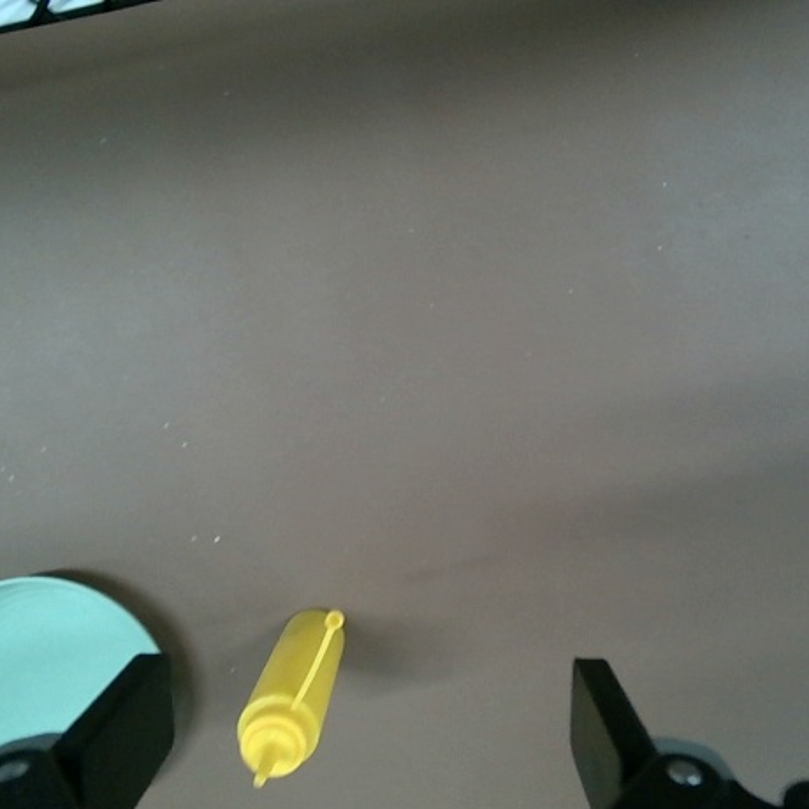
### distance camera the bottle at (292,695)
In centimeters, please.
40.1

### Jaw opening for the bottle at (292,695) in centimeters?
4.8

